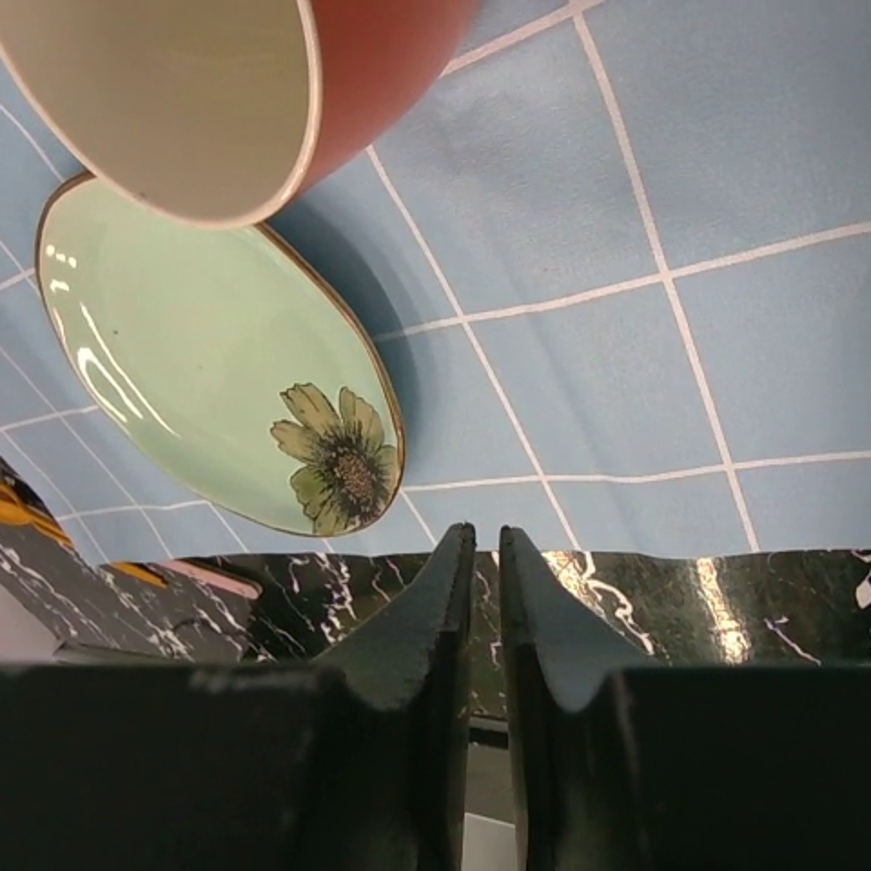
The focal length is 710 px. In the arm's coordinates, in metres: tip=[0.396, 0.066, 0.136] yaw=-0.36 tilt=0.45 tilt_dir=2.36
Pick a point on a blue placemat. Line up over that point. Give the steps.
Blue placemat: at (681, 264)
Where the gripper would land: (637, 282)
Gap right in the image ~ 0.013 m
Gap up in the image ~ 0.009 m
Image right, in the arm's axes = (cos(yaw), sin(yaw)) = (cos(-0.36), sin(-0.36)) = (0.936, -0.352)
Image up, in the arm's axes = (-sin(yaw), cos(yaw)) = (0.352, 0.936)
Move = gap right * image right + gap up * image up = 0.013 * (0.936, -0.352) + 0.009 * (0.352, 0.936) = (0.015, 0.004) m
Target = tip + move = (0.396, 0.066) + (0.015, 0.004) = (0.411, 0.070) m
Length of the move = sqrt(0.015**2 + 0.004**2) = 0.016 m
Lined up before moving (within 0.02 m)? 0.016 < 0.02, so yes
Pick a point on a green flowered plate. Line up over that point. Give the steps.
Green flowered plate: at (205, 336)
Where the gripper would land: (637, 282)
Gap right in the image ~ -0.199 m
Gap up in the image ~ -0.063 m
Image right, in the arm's axes = (cos(yaw), sin(yaw)) = (cos(-0.36), sin(-0.36)) = (0.936, -0.352)
Image up, in the arm's axes = (-sin(yaw), cos(yaw)) = (0.352, 0.936)
Move = gap right * image right + gap up * image up = -0.199 * (0.936, -0.352) + (-0.063) * (0.352, 0.936) = (-0.208, 0.011) m
Target = tip + move = (0.396, 0.066) + (-0.208, 0.011) = (0.188, 0.077) m
Length of the move = sqrt((-0.208)**2 + 0.011**2) = 0.208 m
Lined up before moving (within 0.02 m)? 0.208 >= 0.02, so no
